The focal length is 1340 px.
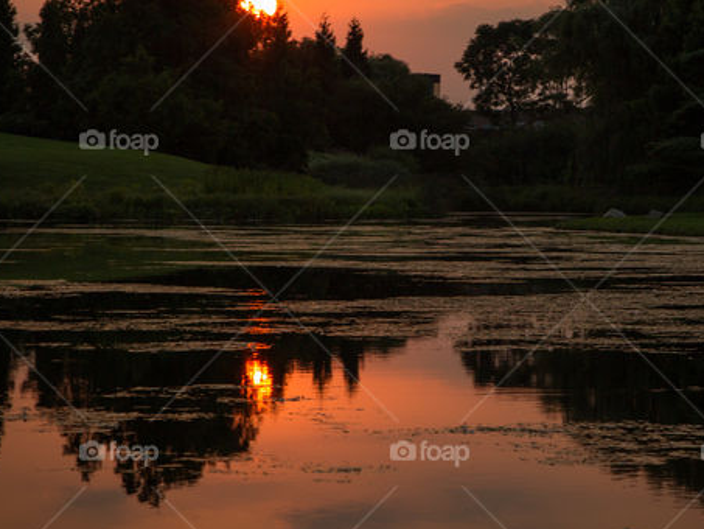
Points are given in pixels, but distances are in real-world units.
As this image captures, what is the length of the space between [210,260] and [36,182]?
1034 inches

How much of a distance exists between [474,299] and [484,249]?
14133 mm

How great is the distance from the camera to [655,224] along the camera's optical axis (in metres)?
50.6

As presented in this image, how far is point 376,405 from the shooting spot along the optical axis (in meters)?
12.7

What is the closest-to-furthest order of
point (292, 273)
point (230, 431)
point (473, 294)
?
1. point (230, 431)
2. point (473, 294)
3. point (292, 273)

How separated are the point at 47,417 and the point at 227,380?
247 cm

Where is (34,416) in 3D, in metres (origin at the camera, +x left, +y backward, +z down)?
(2.73, -11.76, 1.30)

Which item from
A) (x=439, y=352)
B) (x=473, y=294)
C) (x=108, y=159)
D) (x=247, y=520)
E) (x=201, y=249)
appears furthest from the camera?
(x=108, y=159)

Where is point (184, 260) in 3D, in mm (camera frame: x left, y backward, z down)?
(3833, -30781, -99)

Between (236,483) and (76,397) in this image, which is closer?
(236,483)

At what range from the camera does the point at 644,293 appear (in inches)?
933

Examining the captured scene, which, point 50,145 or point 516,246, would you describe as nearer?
point 516,246

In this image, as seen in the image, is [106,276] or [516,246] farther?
[516,246]

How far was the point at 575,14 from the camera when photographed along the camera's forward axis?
65830 millimetres

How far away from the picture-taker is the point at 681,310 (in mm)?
20677

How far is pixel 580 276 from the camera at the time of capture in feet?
90.3

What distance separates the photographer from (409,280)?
1037 inches

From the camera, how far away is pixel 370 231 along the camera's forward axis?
48472mm

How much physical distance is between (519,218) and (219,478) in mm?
55164

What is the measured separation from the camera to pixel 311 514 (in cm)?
877

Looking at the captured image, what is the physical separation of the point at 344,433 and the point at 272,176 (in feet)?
162

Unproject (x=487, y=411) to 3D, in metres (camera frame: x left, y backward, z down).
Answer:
(-1.25, -12.40, 1.35)

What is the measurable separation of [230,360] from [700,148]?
4133cm
